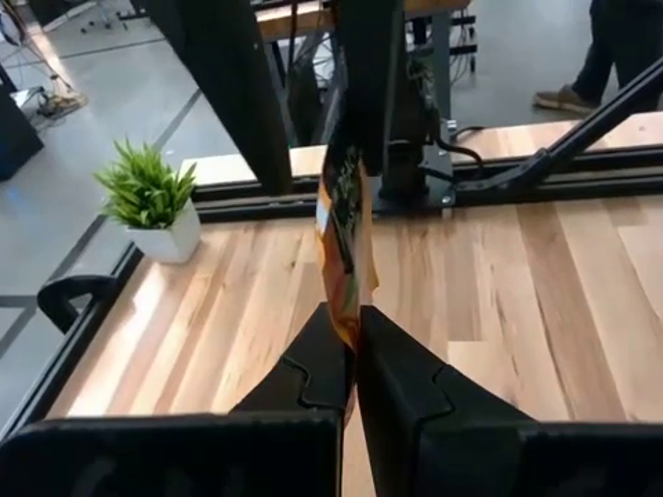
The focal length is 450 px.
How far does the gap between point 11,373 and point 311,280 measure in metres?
1.75

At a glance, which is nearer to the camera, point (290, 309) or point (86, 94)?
point (290, 309)

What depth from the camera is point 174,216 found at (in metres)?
0.55

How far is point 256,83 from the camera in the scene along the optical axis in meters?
0.10

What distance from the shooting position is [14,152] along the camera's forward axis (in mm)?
3044

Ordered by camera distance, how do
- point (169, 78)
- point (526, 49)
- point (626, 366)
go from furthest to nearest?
1. point (169, 78)
2. point (526, 49)
3. point (626, 366)

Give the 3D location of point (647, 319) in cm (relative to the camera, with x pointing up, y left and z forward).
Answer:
(-6.4, -28.4, 40.6)

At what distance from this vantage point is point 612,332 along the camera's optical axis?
404mm

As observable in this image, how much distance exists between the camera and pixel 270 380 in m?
0.07

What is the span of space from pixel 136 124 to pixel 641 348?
3507 mm

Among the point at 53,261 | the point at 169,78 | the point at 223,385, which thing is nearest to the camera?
the point at 223,385

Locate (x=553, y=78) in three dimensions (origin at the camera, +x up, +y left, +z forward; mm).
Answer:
(957, -1240, 2532)

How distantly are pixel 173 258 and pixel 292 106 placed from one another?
4.340 feet

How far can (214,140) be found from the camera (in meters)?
2.83

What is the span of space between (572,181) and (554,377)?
0.26m

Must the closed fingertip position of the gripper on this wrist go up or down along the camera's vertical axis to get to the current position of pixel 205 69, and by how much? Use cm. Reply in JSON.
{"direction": "up", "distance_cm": 5.9}

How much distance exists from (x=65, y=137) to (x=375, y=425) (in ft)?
13.15

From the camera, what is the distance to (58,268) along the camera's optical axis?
2.14 meters

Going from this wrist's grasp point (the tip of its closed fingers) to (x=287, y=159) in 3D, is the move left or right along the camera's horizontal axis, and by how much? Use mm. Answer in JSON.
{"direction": "left", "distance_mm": 18}

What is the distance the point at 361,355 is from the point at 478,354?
1.173 ft

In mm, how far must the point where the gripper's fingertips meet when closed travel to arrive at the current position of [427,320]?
358

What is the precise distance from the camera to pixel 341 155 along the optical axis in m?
0.10

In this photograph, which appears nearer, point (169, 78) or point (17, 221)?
point (17, 221)

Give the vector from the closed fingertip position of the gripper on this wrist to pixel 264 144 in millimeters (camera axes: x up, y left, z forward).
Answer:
(44, 23, -6)

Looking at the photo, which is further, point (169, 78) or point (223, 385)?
point (169, 78)

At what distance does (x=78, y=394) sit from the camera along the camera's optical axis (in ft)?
1.54

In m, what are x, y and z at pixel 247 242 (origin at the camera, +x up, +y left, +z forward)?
(0.008, 0.114, 0.605)
